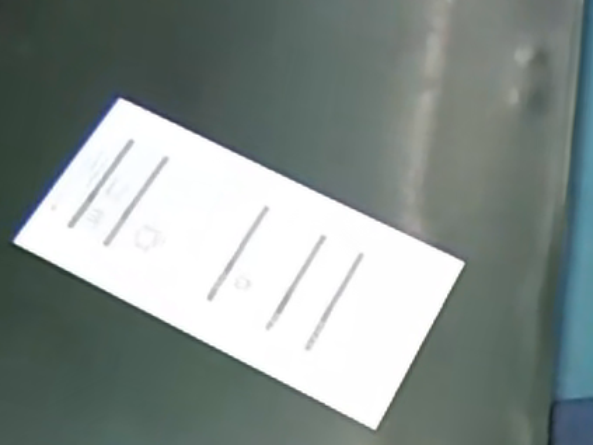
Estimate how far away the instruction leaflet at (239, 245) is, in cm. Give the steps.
Edges: (69, 161), (423, 346)
Physical span ≈ 11.7 cm
Span in pixels = √((423 − 69)² + (346 − 161)²) = 399 px
Focal length ≈ 1010 px
Depth = focal length × physical span / span in pixels = 1010 × 11.7 / 399 = 29.6 cm
